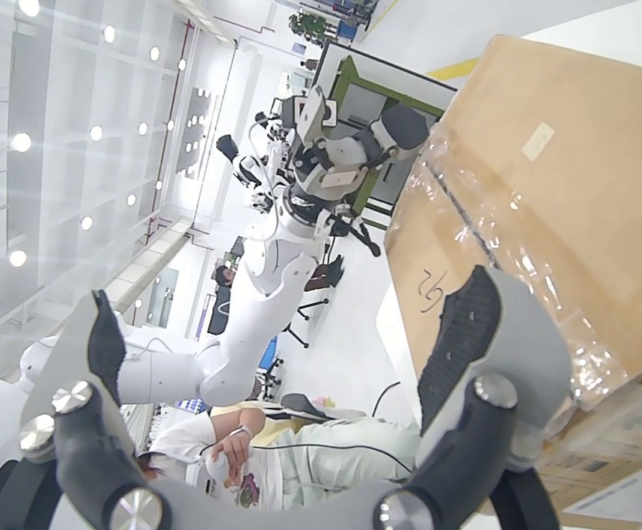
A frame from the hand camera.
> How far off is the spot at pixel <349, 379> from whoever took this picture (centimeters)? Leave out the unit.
246.3
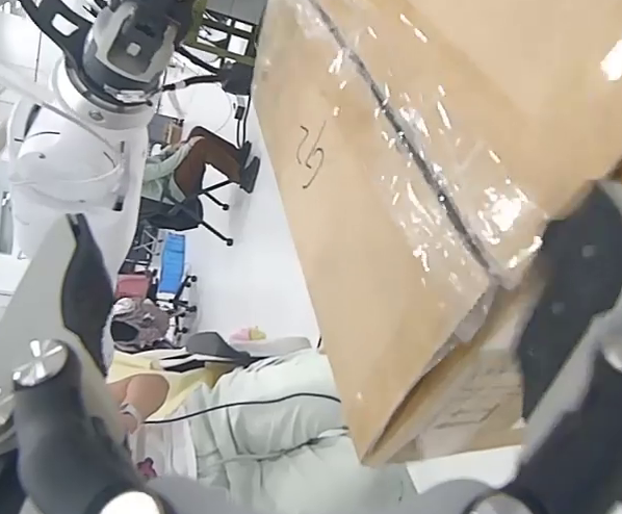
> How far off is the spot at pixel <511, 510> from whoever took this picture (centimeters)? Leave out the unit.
6.3
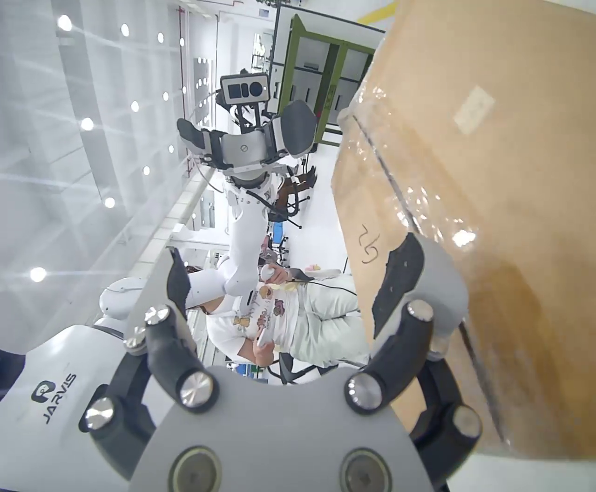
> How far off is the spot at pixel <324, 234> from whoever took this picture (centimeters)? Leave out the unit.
267.8
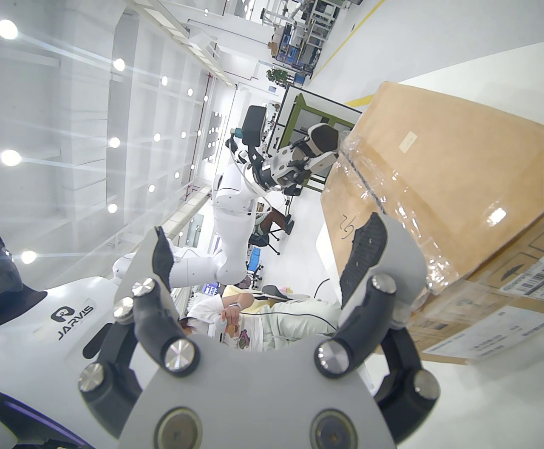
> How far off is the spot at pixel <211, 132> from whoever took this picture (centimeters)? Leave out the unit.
673.5
